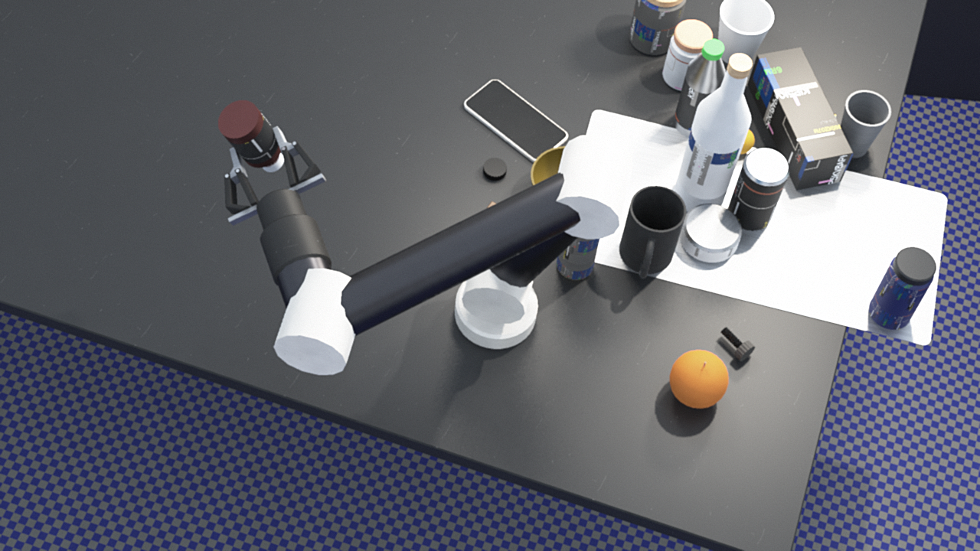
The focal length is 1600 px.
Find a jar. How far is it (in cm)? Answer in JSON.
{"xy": [903, 288], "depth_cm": 216.4}
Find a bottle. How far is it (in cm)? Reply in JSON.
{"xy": [250, 135], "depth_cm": 194.7}
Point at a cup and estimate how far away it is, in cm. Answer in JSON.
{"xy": [743, 26], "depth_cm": 250.7}
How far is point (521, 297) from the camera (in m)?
2.099
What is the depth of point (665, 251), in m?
2.235
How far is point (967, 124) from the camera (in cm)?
331.6
